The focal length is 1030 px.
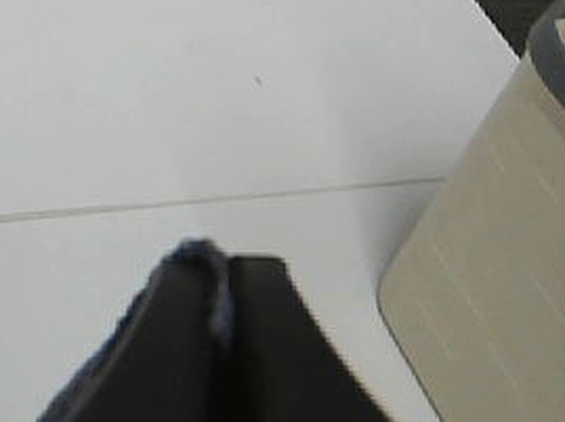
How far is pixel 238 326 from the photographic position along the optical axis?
102 mm

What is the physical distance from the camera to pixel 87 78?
651mm

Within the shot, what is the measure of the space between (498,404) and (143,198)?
222 millimetres

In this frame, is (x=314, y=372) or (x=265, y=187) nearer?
(x=314, y=372)

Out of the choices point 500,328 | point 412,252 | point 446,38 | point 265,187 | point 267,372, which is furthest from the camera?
point 446,38

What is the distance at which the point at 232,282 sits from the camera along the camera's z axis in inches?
4.41

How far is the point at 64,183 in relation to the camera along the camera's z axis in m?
0.589

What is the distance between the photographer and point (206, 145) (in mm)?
657

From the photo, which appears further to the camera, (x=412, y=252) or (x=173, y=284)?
(x=412, y=252)

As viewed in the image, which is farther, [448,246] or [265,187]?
[265,187]

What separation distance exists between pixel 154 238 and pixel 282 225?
0.289ft

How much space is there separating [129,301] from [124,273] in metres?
0.017

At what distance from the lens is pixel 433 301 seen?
592 millimetres

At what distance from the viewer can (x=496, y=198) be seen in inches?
21.36

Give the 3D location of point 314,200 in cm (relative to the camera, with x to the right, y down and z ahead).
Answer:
(2.0, -0.7, 66.6)

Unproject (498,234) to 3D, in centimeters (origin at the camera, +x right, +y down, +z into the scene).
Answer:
(11.0, 1.1, 54.5)

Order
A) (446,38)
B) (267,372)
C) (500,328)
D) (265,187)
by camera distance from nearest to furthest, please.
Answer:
(267,372), (500,328), (265,187), (446,38)

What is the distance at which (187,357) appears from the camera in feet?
0.314

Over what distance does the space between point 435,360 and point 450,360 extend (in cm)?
1.2

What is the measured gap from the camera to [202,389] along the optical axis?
3.72 inches

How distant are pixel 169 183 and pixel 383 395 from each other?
0.170 m

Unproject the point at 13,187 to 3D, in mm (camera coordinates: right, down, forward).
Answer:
(-149, -12, 572)

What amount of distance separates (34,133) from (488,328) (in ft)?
0.904
